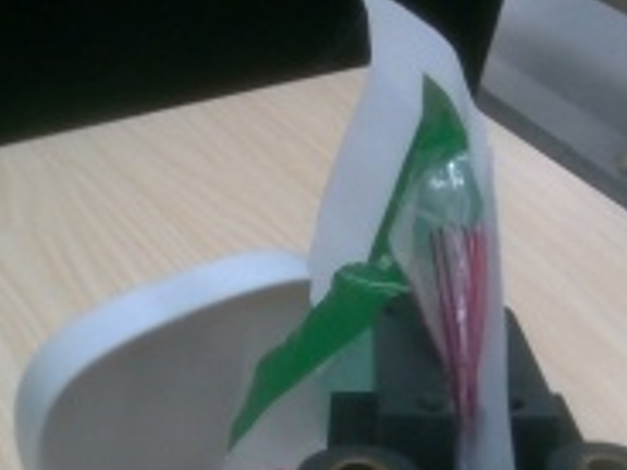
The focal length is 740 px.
Which is nearest the camera out of the spot at (230, 151) and the spot at (485, 393)? Return JSON.
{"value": "spot at (485, 393)"}
Compute the depth of the spot at (621, 301) in camera coordinates. [meters] Return JSON.
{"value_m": 0.425}
Report the depth value at the spot at (373, 182). [meters] Return JSON.
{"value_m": 0.113}
Which one is more in the foreground, the spot at (63, 315) or the spot at (66, 192)? Return JSON.
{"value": "spot at (63, 315)"}
Distance, the spot at (230, 151) to the spot at (621, 301)? [meters] Return JSON.
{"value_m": 0.267}
Camera distance of the spot at (383, 260)? [meters] Return JSON.
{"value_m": 0.107}
